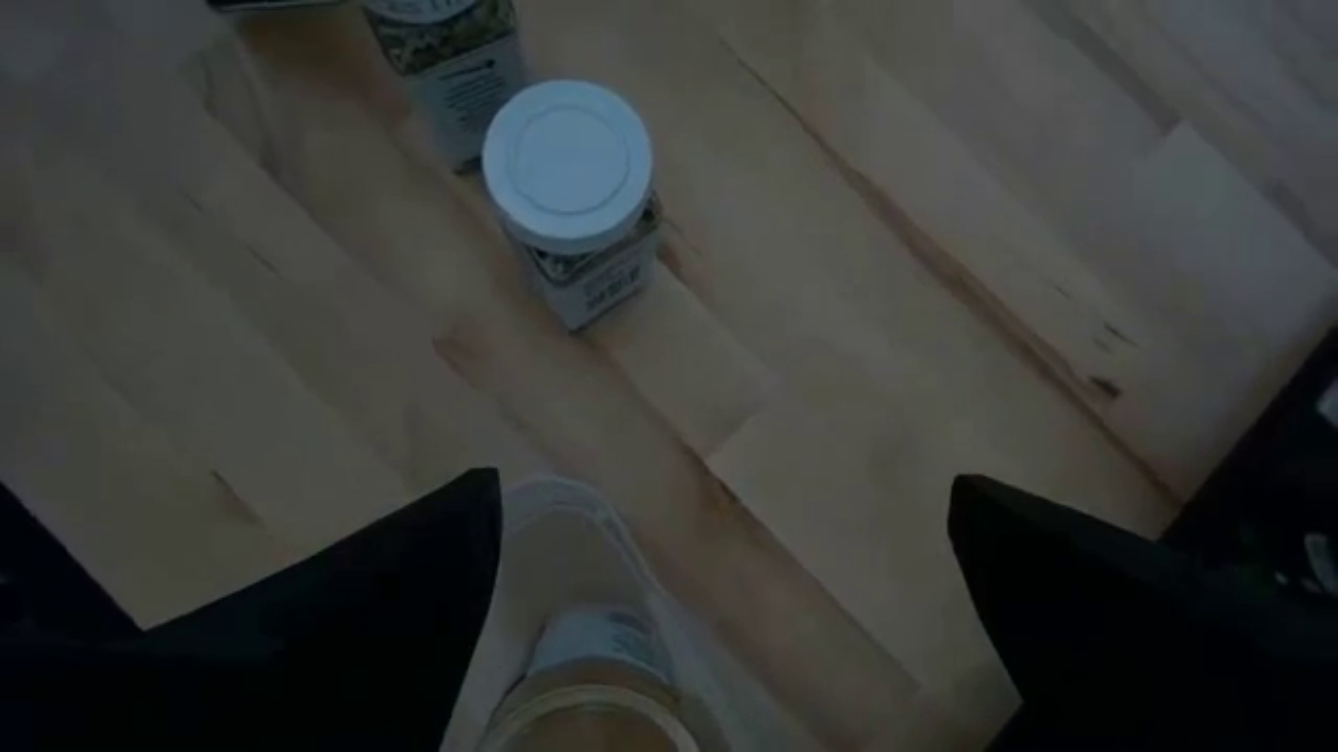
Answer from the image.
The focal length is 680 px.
How far into the scene is the lid seen at <569, 159>, counting from the camera?
Answer: 17.9 centimetres
Do you know how wide the lid seen at <569, 159> is?
Answer: 4.4 centimetres
